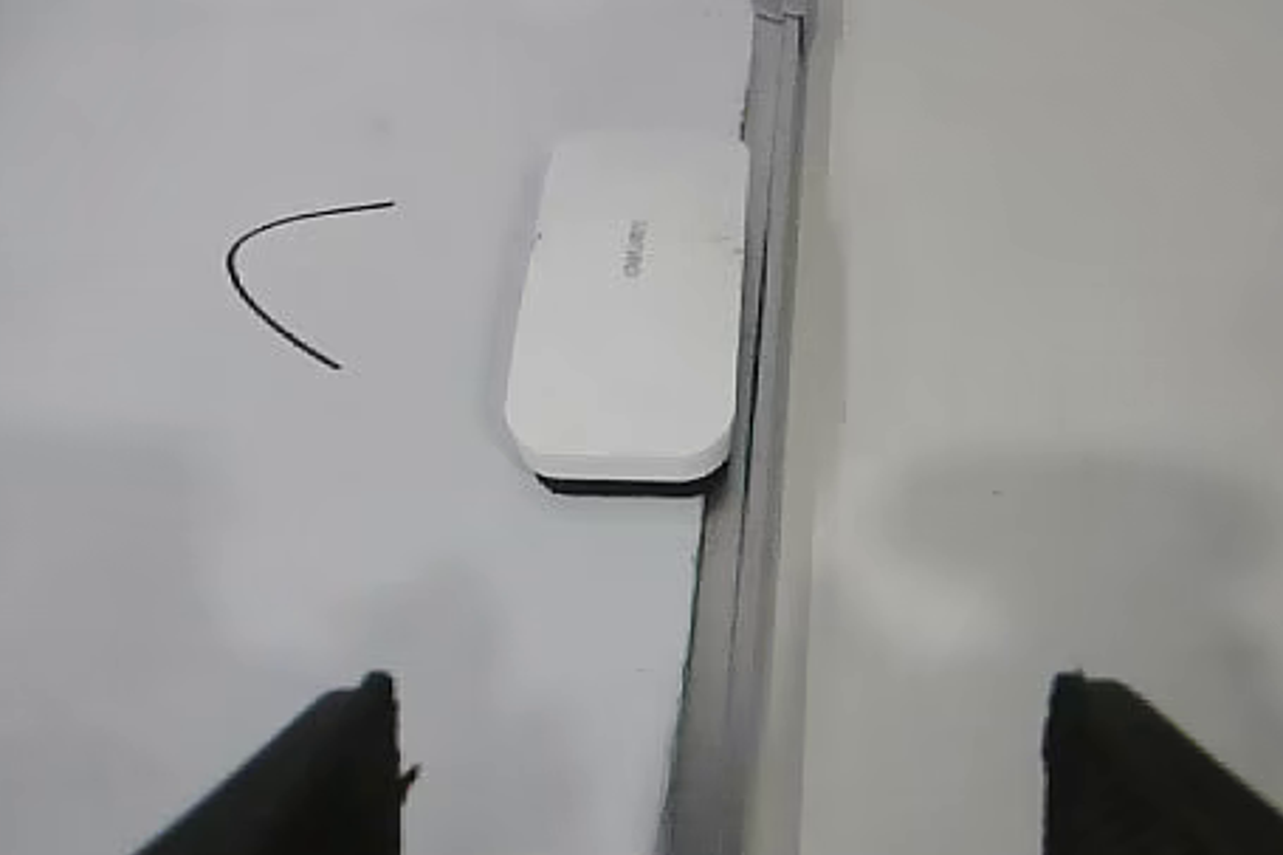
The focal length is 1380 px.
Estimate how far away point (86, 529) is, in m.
0.377
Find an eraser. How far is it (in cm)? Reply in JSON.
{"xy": [633, 342], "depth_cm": 39.3}
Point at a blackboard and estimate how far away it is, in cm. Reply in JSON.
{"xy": [162, 593], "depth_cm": 36.4}
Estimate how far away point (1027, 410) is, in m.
0.405
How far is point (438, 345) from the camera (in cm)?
41.5
